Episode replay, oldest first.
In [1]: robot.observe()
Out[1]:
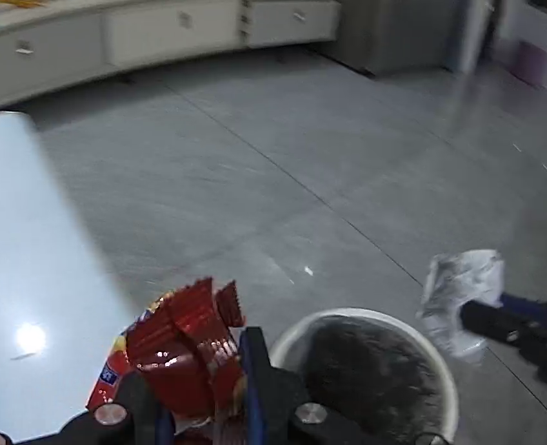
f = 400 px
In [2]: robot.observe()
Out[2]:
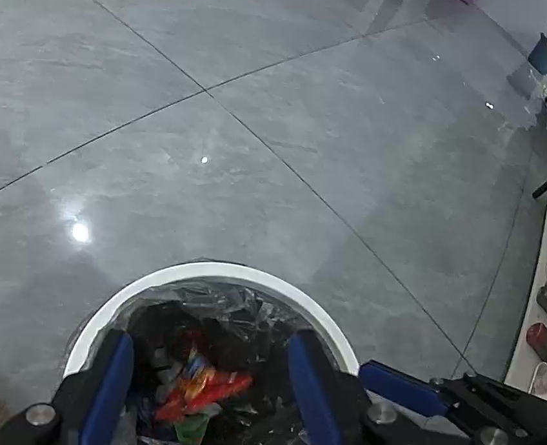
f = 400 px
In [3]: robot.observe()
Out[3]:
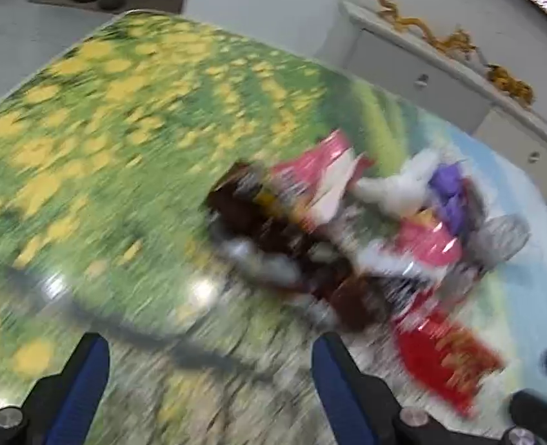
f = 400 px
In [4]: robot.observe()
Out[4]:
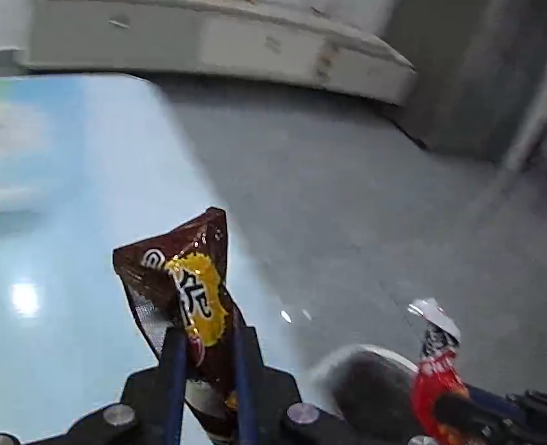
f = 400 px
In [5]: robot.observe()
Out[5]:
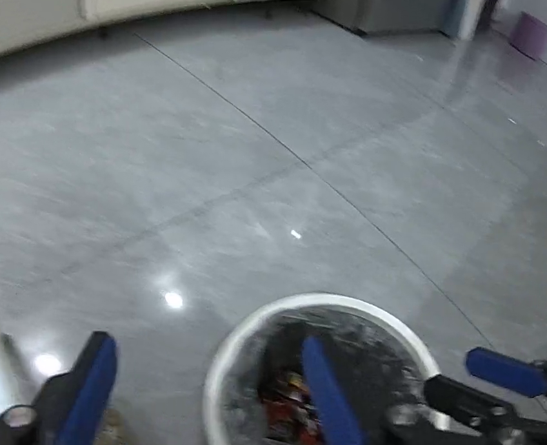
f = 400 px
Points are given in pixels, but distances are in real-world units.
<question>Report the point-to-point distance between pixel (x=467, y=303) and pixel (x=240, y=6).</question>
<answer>Around 66.6 inches, point to point.</answer>
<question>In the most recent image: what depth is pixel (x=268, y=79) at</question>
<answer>Its depth is about 50.2 inches.</answer>
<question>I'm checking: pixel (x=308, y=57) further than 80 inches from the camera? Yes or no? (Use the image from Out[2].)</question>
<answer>no</answer>
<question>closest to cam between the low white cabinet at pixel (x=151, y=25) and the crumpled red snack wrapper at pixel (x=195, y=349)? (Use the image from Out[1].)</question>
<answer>I'd say the crumpled red snack wrapper.</answer>
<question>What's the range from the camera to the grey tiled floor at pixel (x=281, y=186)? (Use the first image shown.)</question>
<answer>It's 43.9 inches away.</answer>
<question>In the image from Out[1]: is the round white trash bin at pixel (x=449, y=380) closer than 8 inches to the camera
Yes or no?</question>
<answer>no</answer>
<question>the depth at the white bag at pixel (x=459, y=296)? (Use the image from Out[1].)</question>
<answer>Depth: 8.5 inches.</answer>
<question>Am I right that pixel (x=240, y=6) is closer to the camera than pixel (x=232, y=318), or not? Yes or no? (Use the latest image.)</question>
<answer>no</answer>
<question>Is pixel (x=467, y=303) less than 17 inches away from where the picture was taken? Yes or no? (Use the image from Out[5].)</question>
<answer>no</answer>
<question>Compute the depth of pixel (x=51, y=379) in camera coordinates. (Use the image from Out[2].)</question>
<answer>17.1 inches.</answer>
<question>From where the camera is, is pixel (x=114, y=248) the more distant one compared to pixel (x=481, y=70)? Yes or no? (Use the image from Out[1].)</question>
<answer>no</answer>
